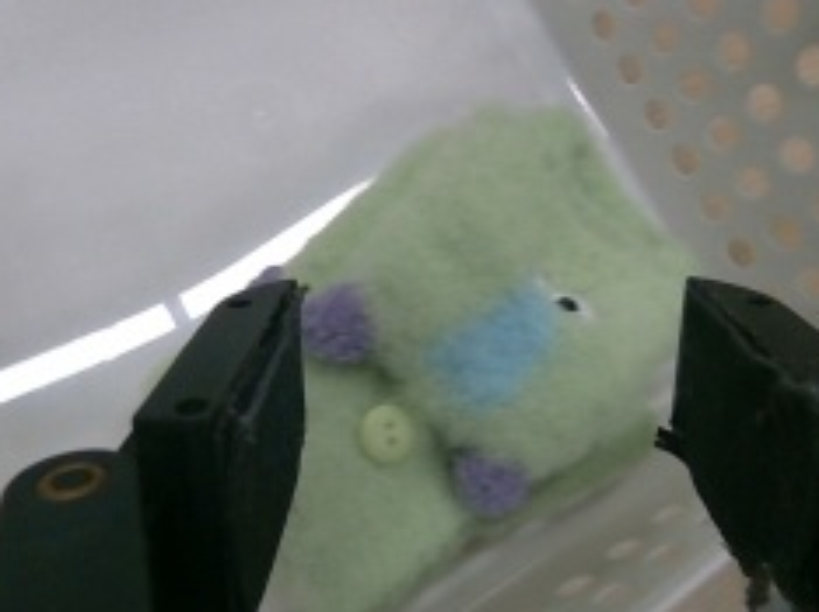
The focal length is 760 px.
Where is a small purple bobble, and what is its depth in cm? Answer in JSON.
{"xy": [334, 312], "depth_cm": 14.2}
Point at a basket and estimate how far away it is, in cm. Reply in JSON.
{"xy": [64, 68], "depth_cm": 18.8}
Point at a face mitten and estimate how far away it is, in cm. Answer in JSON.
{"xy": [491, 274], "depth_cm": 14.6}
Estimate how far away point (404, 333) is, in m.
0.141
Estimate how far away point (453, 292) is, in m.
0.142
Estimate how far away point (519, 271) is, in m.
0.149
